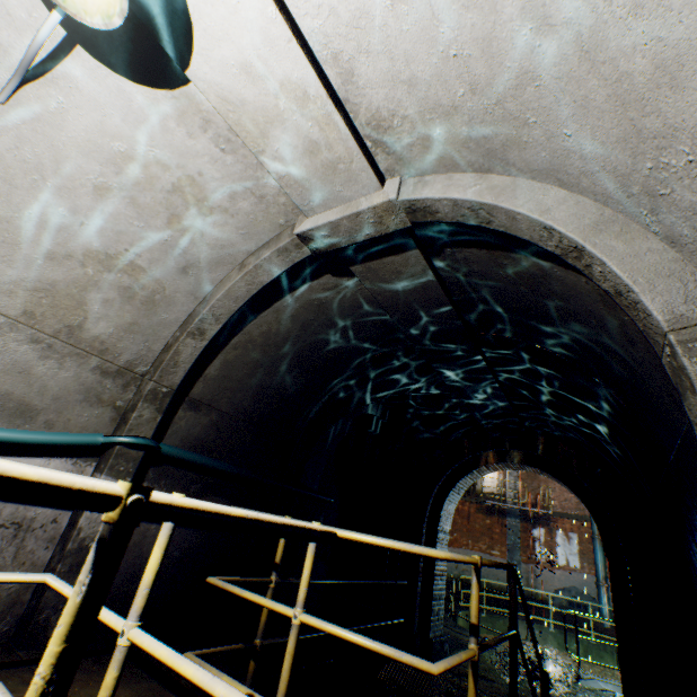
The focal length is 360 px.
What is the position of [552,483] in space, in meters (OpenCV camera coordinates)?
(11.40, 7.54, 20.04)

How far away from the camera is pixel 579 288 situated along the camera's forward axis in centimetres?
269

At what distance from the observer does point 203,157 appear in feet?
9.91

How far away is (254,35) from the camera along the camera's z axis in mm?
2177

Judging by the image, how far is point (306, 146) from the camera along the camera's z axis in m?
2.75

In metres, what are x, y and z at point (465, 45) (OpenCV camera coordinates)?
(0.58, -1.51, 1.79)

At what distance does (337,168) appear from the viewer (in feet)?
9.41

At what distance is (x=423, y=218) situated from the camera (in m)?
2.91

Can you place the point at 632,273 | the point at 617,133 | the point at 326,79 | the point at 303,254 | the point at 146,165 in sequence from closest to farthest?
the point at 617,133
the point at 632,273
the point at 326,79
the point at 146,165
the point at 303,254

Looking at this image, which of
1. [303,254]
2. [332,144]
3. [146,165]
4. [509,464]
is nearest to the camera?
[332,144]

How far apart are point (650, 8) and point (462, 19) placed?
90 cm

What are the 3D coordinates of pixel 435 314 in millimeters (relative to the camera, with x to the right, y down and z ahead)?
(1067, -420, 4386)

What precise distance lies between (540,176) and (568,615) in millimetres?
22144

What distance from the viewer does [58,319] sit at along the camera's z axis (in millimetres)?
3160

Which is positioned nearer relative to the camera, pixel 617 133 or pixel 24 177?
pixel 617 133

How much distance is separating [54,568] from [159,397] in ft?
5.11

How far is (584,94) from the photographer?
59.1 inches

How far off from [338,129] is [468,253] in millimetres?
1597

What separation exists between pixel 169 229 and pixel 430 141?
2405 millimetres

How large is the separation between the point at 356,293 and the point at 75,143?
288 centimetres

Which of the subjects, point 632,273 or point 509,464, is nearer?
point 632,273

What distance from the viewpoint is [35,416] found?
121 inches

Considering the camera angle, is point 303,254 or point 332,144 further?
point 303,254
